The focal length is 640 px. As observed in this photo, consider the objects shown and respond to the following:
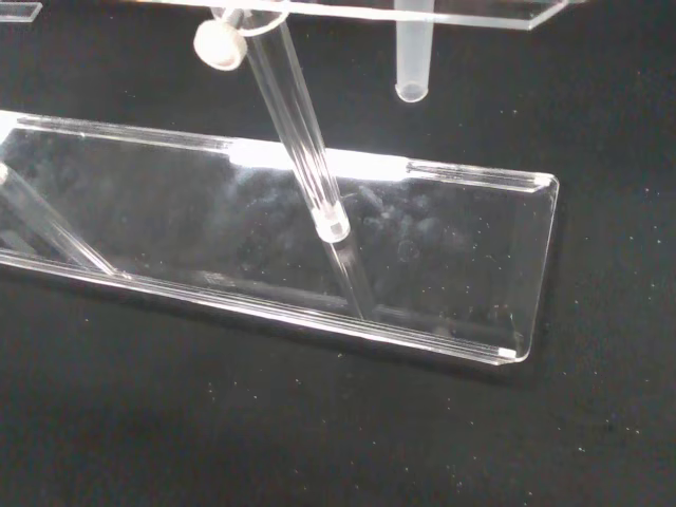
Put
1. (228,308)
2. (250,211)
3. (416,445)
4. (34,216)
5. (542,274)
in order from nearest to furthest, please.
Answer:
(416,445) → (542,274) → (228,308) → (250,211) → (34,216)

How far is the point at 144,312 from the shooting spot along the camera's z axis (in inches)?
12.47

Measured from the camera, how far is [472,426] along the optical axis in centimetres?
26.1

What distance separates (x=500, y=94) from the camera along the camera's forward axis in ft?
1.13

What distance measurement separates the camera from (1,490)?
28.4 centimetres

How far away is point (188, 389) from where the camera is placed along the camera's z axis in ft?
0.96

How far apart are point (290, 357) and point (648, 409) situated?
0.482 feet

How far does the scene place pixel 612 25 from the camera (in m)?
0.35

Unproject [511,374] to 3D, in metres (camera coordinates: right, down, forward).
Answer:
(0.071, 0.050, 0.268)

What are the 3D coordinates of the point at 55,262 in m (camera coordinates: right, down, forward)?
(-0.149, 0.004, 0.340)

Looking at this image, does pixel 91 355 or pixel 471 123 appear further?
pixel 471 123

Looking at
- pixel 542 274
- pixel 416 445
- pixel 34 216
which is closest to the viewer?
pixel 416 445

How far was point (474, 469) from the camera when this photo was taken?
0.25 m

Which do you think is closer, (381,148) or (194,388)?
(194,388)

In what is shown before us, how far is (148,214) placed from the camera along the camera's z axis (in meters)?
0.34

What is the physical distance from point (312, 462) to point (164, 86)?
248 millimetres

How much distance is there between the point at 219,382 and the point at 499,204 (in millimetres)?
155

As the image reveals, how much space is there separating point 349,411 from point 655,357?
0.413 ft

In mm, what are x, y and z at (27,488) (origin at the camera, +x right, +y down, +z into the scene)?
(-136, 102, 282)

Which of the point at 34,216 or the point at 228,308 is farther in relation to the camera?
the point at 34,216

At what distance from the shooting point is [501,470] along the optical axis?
25.1cm

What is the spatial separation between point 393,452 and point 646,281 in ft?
0.43

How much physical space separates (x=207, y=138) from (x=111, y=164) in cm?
5.7
